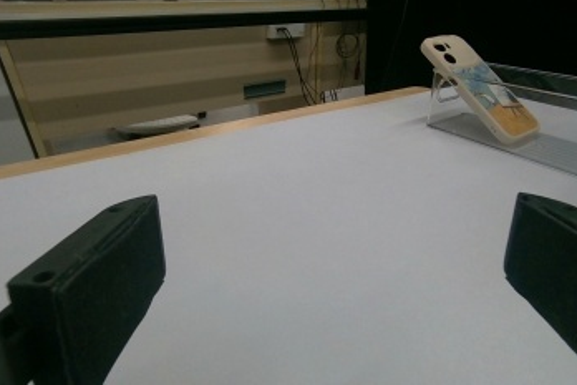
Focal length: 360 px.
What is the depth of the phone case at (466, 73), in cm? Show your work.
Physical size: about 17.0 cm
Edge pixels: (434, 37), (525, 138)
Apparent size = sqrt((525 - 434)^2 + (138 - 37)^2) = 136 px
Distance = focal length * physical size / apparent size = 360 * 17.0 / 136 = 45.0 cm
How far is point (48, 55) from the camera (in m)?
1.158
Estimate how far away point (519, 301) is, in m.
0.208
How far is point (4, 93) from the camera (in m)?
1.120
